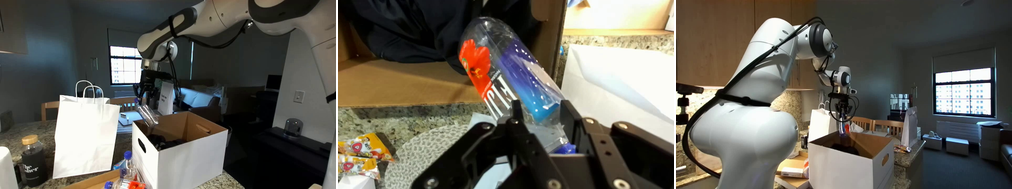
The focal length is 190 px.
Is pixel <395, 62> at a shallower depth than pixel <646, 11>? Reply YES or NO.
YES.

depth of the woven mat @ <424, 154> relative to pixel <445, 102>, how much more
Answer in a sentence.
Depth difference is 21.0 cm.

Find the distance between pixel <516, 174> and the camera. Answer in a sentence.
That's 8.6 cm.

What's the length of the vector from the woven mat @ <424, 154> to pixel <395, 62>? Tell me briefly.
approx 22.4 cm

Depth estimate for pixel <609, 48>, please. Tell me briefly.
Roughly 47.2 cm from the viewpoint.

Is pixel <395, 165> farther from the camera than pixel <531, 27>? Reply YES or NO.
YES.

